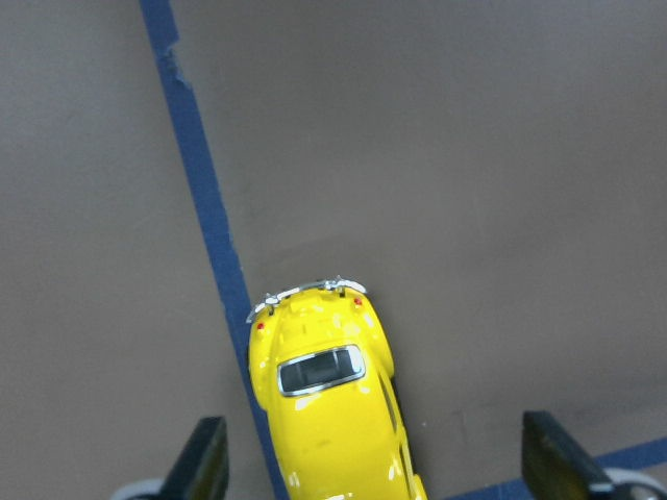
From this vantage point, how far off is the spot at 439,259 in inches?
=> 7.0
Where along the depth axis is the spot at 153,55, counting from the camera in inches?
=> 6.6
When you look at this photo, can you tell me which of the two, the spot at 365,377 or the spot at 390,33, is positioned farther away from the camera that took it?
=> spot at 390,33
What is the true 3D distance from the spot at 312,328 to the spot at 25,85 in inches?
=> 5.1
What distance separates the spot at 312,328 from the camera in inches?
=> 6.1
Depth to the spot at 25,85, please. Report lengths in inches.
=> 6.6
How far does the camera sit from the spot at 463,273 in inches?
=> 7.0
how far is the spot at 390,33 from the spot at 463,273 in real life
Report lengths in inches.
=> 3.5
